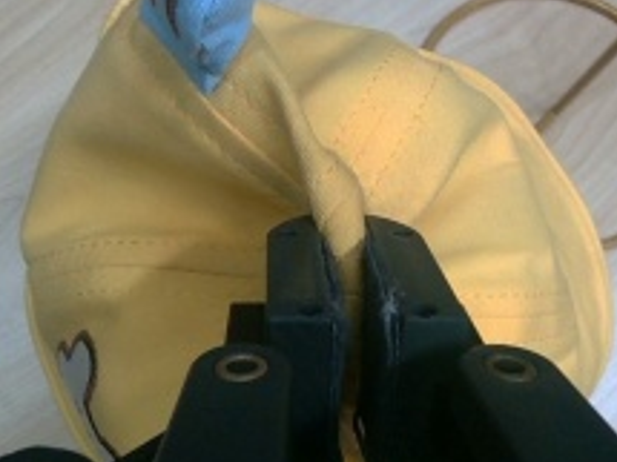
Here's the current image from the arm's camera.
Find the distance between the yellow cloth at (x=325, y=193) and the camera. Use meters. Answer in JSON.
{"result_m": 0.109}
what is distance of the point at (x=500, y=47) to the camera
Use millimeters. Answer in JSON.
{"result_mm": 365}
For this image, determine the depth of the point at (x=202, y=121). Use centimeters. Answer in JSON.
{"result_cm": 12.6}
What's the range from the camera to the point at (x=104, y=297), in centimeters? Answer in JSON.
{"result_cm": 13.1}
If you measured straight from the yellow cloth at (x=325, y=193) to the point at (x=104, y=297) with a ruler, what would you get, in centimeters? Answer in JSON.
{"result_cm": 5.5}
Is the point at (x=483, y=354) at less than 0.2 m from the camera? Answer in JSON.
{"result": true}
